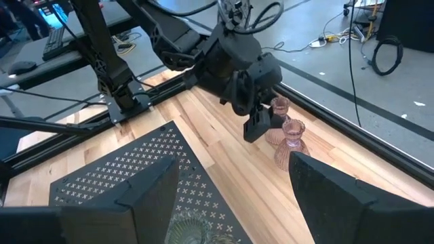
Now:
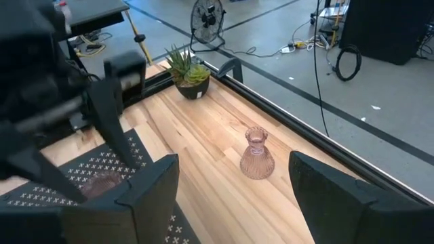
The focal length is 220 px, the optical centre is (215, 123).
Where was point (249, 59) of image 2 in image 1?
[276, 55]
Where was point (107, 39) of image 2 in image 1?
[137, 38]
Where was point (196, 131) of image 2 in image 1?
[229, 125]
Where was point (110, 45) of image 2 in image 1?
[140, 44]
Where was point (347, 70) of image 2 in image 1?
[385, 64]
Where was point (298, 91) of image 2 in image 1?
[330, 87]
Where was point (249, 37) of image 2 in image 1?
[276, 32]
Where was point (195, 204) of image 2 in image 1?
[230, 195]
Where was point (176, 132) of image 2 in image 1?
[209, 126]
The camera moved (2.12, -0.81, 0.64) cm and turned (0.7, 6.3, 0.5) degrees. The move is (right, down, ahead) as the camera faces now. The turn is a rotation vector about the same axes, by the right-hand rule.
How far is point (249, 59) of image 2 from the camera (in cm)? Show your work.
Same point in image 1: (276, 55)
Lens distortion: small
With the camera's turn undone = (276, 55) rotated by (-0.7, -6.3, -0.5) degrees = (250, 59)
Disparity in x = 250 - 249 = 1 px, too small to triangulate
Depth ≈ 249.4 cm
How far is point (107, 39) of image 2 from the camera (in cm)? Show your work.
Same point in image 1: (137, 38)
Lens distortion: small
With the camera's turn undone = (137, 38) rotated by (-0.7, -6.3, -0.5) degrees = (108, 38)
Disparity in x = 108 - 107 = 1 px, too small to triangulate
Depth ≈ 345.7 cm
